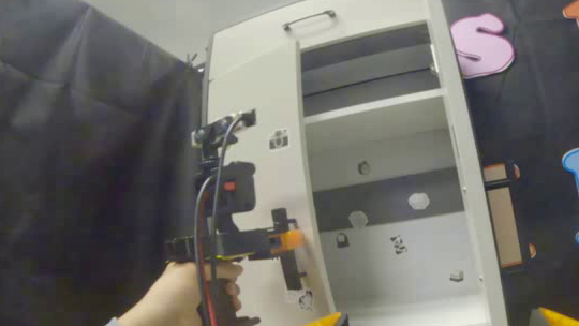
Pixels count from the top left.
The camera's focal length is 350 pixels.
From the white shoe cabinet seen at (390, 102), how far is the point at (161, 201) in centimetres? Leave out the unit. 85.5
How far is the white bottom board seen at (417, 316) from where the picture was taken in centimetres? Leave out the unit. 58.5
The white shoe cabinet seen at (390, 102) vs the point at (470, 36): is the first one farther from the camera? No
